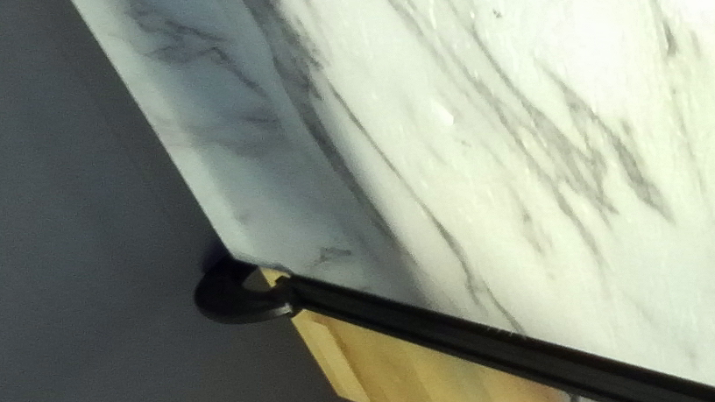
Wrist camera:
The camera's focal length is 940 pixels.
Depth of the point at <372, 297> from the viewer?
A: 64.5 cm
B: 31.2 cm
A
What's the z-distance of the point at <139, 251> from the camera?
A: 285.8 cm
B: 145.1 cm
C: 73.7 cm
C
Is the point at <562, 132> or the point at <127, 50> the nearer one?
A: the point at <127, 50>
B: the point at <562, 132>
B
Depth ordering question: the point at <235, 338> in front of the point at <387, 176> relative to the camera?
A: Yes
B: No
B
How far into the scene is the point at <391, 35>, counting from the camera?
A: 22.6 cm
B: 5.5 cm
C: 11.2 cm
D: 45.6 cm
D
